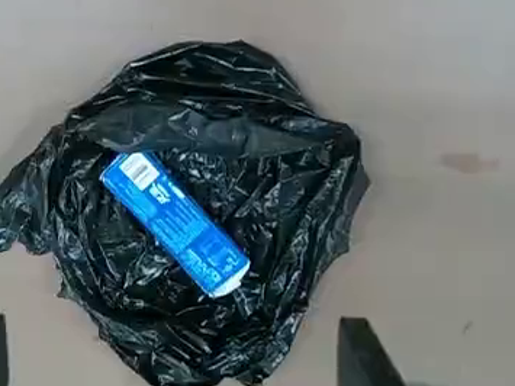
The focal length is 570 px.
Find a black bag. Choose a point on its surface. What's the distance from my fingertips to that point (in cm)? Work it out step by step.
Where the fingertips would meet: pixel (176, 325), depth ≈ 15.6 cm
Black bag: pixel (272, 170), depth ≈ 63.0 cm
Ahead = object depth − fingertip depth = 63.0 − 15.6 = 47.4 cm
Right of the fingertips ≈ 8.2 cm
Down from the fingertips ≈ -2.0 cm
Straight-line distance = √(ahead² + right² + down²) = √(47.4² + 8.2² + (-2.0)²) = 48.1 cm
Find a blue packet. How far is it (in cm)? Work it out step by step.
Location: (137, 177)
Edge pixels: (116, 157), (237, 286)
Span in pixels = √((237 − 116)² + (286 − 157)²) = 177 px
Actual span ≈ 18.9 cm
Distance = focal length × actual span / span in pixels = 570 × 18.9 / 177 = 60.9 cm
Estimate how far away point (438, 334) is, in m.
0.68
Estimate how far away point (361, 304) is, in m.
0.67
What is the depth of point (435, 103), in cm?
63.1
